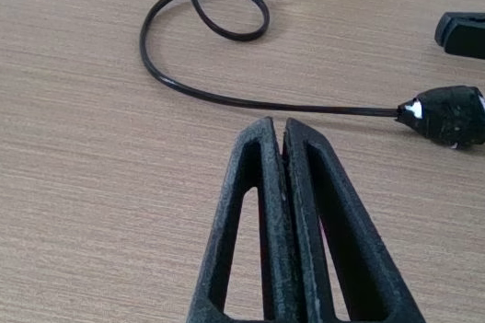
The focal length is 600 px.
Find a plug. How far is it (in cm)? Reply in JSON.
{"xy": [450, 113], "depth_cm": 30.8}
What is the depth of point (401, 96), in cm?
34.8
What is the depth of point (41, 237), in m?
0.239
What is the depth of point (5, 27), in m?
0.347
